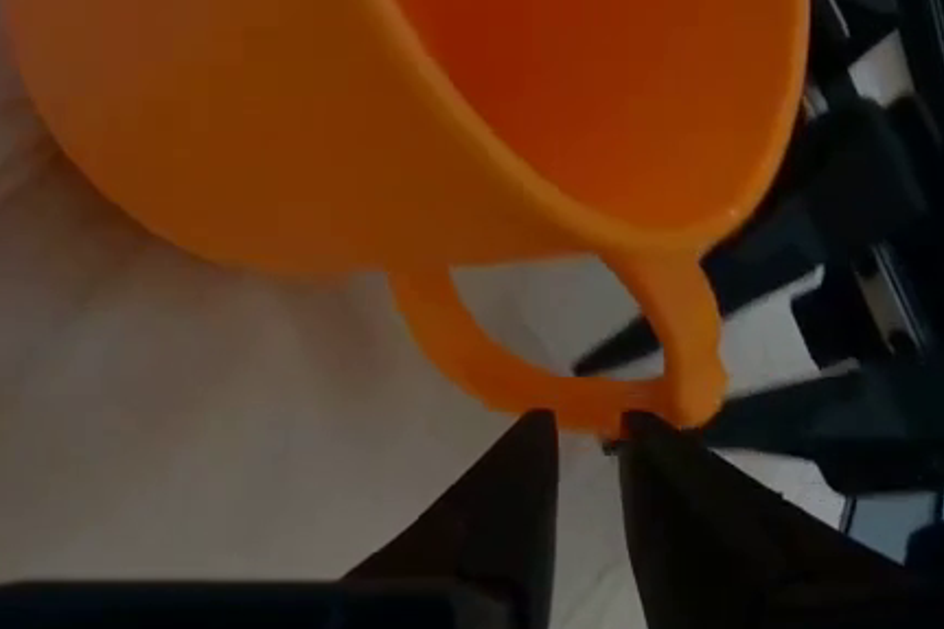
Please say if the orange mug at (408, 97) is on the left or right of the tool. Left, judging by the image.
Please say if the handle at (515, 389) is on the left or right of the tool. Left, judging by the image.
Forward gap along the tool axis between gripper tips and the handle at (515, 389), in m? 0.023 m along the approach axis.
